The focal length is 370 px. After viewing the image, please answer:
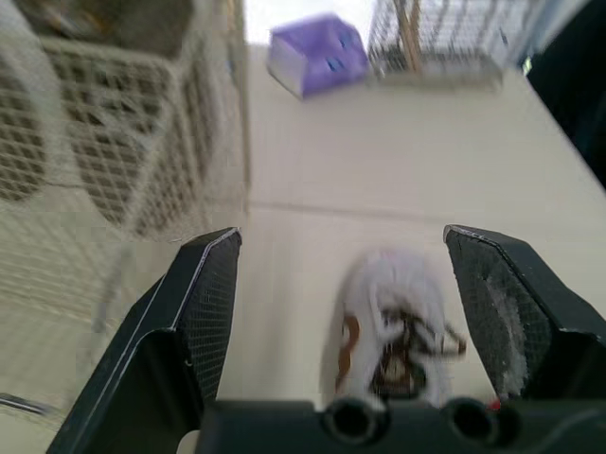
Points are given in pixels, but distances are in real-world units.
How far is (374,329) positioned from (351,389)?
52 mm

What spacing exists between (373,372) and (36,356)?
244 millimetres

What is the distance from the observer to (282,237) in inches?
14.00

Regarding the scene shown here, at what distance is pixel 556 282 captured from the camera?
0.066 metres

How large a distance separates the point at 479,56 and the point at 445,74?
7.5 centimetres

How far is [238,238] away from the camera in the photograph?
0.337ft

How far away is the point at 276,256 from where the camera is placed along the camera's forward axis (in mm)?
340

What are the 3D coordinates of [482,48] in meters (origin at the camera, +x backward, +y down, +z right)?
(-0.575, -0.283, 0.279)

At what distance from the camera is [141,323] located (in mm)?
60

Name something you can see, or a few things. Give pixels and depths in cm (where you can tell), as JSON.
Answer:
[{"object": "white shoe", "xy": [392, 322]}, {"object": "purple box", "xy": [311, 59], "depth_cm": 48.3}]

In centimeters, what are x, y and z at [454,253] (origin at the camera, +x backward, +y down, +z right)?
(-9.7, 0.6, 3.9)

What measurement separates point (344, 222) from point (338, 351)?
0.138 meters

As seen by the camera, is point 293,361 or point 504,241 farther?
point 293,361

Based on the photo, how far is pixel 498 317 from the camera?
7.4 cm

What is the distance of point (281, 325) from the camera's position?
11.63 inches

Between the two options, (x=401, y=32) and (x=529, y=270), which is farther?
(x=401, y=32)

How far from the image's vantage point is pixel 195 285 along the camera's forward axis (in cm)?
6.8
